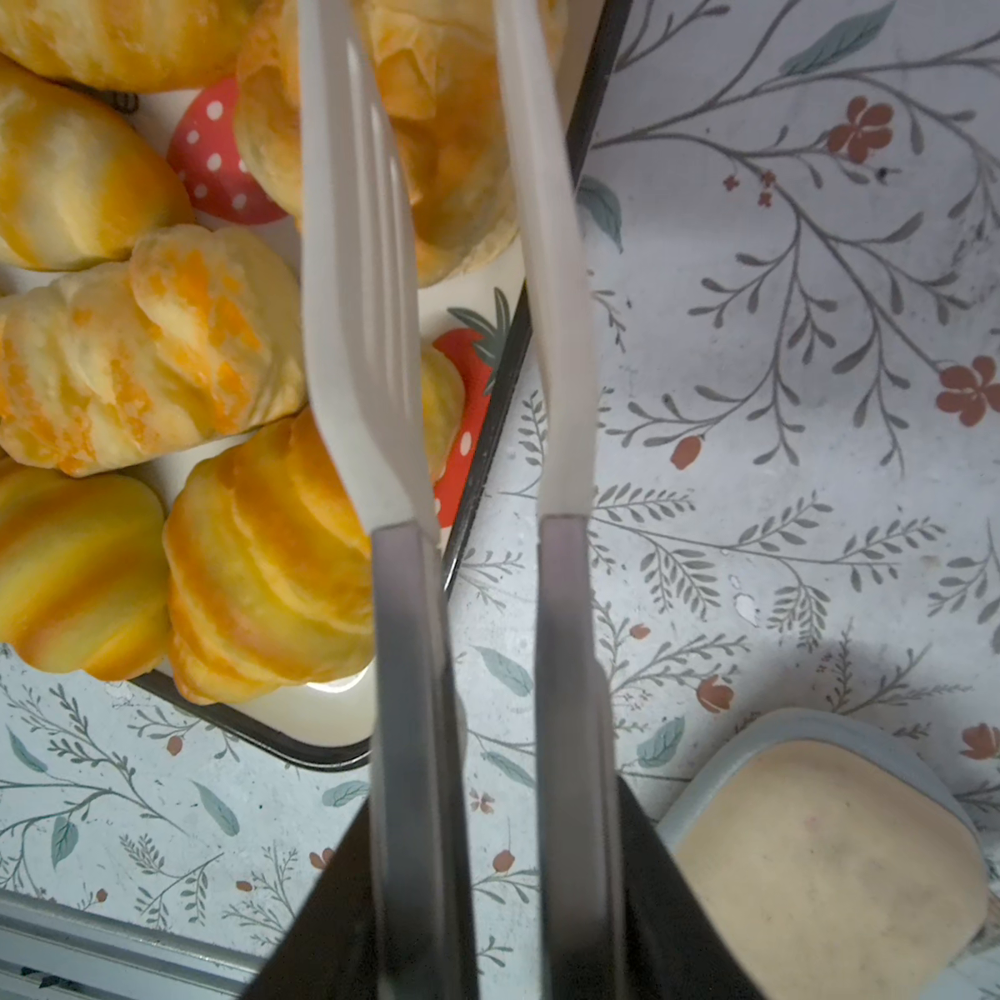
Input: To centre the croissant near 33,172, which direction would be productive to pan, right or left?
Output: left
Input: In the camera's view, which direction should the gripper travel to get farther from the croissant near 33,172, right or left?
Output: right
